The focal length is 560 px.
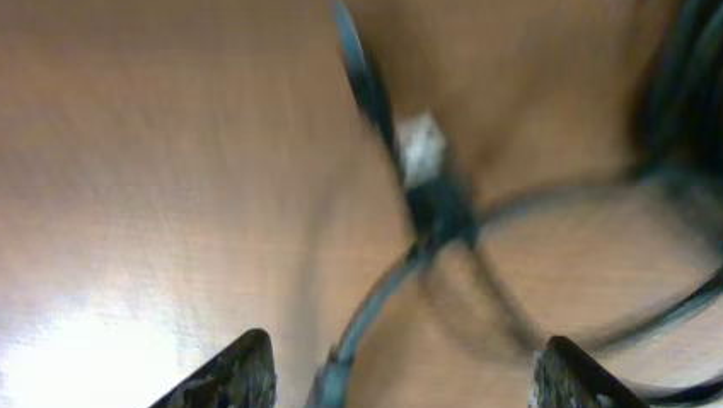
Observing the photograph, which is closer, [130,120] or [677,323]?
[677,323]

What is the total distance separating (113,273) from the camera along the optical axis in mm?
166

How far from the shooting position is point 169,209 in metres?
0.16

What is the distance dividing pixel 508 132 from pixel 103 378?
13.7cm

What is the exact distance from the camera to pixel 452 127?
134 millimetres

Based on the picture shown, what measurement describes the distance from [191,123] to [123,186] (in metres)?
0.03

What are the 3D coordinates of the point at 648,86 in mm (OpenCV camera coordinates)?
(67, -27, 121)

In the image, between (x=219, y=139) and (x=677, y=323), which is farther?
(x=219, y=139)

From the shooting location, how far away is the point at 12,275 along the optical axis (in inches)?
6.88

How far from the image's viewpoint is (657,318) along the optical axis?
0.13 meters

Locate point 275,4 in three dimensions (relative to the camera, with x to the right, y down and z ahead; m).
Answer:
(-0.021, -0.050, 0.139)

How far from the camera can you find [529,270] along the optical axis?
136 millimetres

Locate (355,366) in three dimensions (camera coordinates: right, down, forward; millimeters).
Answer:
(-1, 43, 153)

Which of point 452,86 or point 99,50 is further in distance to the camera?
point 99,50

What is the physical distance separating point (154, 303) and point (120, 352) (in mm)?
20

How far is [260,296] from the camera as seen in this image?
0.511ft

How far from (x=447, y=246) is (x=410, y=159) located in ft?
0.08

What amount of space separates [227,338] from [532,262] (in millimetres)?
86

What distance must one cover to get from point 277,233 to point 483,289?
2.20 inches

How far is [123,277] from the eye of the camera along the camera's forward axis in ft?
0.54

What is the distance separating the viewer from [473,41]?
12.9 cm
